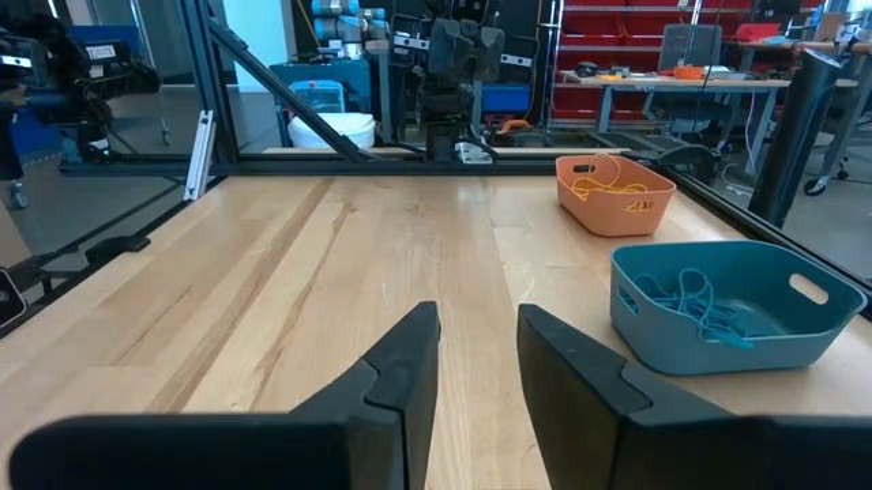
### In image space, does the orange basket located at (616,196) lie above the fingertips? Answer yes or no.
Yes.

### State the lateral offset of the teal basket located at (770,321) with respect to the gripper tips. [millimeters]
261 mm to the right.

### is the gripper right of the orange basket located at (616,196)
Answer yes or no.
No.

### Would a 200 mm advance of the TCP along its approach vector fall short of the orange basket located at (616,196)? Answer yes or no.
Yes.

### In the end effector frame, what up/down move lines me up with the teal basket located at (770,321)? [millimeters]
128 mm down.

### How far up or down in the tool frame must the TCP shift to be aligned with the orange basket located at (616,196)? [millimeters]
64 mm down.

